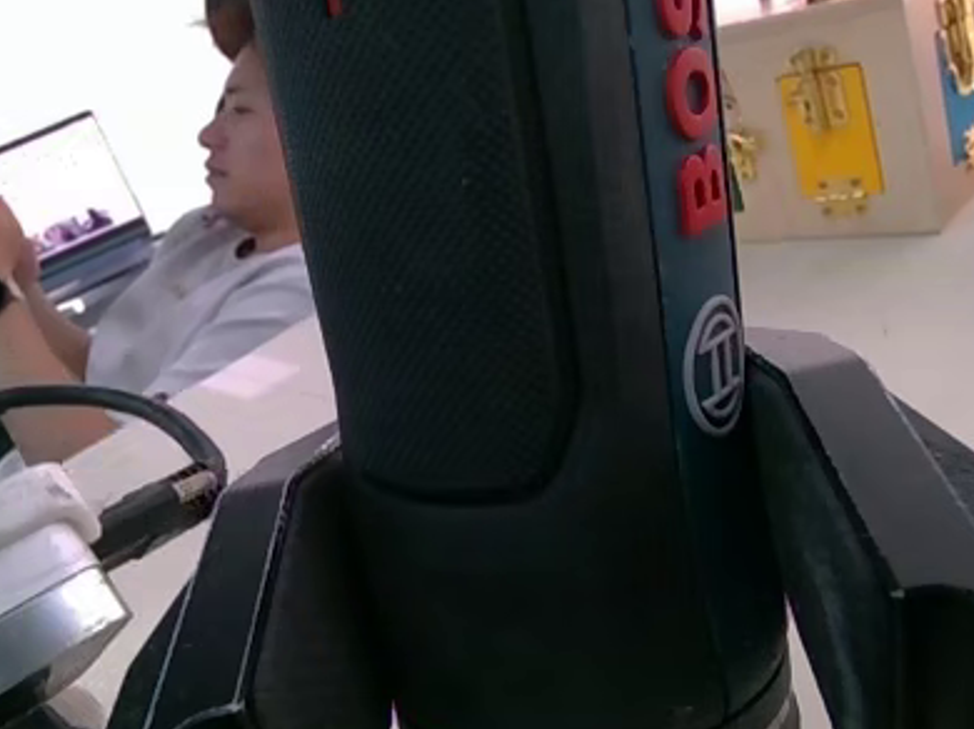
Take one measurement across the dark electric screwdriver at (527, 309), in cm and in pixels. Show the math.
Actual span ≈ 3.2 cm
Edge pixels: (324, 334), (736, 285)
Span in the image = √((736 − 324)² + (334 − 285)²) = 415 px
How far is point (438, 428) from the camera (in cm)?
7.5
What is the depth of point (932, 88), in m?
0.496
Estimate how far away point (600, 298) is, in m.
0.069
